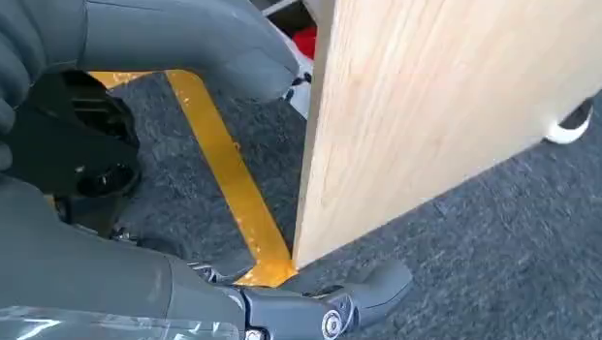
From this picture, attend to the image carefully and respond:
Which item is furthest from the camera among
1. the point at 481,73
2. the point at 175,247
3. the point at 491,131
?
the point at 175,247

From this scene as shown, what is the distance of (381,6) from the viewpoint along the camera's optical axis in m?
0.239

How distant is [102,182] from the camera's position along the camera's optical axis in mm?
383

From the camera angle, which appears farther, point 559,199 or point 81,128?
point 559,199

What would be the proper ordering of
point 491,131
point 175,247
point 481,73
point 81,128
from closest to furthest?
point 81,128 → point 481,73 → point 491,131 → point 175,247

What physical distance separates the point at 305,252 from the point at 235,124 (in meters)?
0.334

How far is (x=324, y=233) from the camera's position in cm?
61.1

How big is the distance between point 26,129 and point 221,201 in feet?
1.696

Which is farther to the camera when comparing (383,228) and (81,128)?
(383,228)

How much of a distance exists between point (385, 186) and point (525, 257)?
0.383 meters

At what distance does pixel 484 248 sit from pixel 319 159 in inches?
20.45

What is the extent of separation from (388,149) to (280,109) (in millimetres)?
467

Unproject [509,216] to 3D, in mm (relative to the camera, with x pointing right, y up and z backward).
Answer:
(395, -88, -792)

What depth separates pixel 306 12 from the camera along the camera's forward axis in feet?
2.867

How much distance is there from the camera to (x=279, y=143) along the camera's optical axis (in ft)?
2.764

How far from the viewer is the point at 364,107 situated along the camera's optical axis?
333 mm

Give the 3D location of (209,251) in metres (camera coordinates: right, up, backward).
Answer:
(-0.161, -0.144, -0.741)

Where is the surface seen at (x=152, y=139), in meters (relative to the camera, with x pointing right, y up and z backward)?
(-0.294, 0.062, -0.829)

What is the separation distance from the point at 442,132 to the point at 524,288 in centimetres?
42.2

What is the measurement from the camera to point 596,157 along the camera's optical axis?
866 millimetres

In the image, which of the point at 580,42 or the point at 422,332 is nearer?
the point at 580,42

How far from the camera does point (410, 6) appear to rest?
25.2 centimetres

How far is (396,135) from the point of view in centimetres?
41.9
